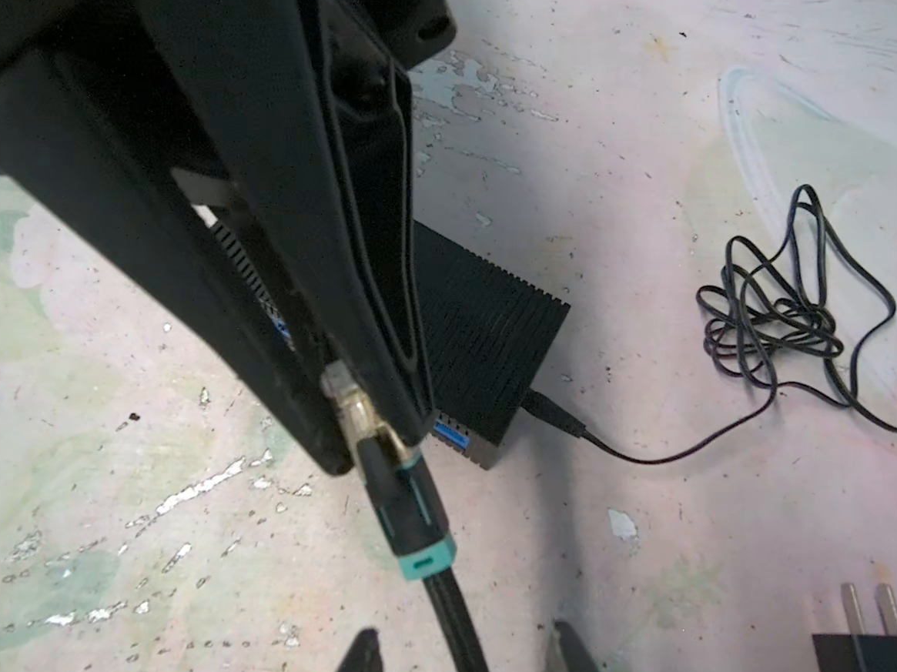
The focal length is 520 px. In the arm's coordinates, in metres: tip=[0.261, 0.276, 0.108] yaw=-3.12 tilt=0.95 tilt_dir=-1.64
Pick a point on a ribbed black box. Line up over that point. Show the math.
Ribbed black box: pixel (493, 326)
Where the gripper would land: (413, 647)
Gap right in the picture: about 0.025 m
Gap up in the picture: about 0.103 m
Picture right, in the arm's axes = (cos(yaw), sin(yaw)) = (cos(-3.12), sin(-3.12)) = (-1.000, -0.022)
Picture up, in the arm's axes = (-sin(yaw), cos(yaw)) = (0.022, -1.000)
Move = gap right * picture right + gap up * picture up = 0.025 * (-1.000, -0.022) + 0.103 * (0.022, -1.000) = (-0.023, -0.104) m
Goal = tip + move = (0.261, 0.276) + (-0.023, -0.104) = (0.238, 0.172) m
Length of the move = sqrt((-0.023)^2 + (-0.104)^2) = 0.107 m
Lined up before the move (within 0.02 m)? 0.107 >= 0.02, so no
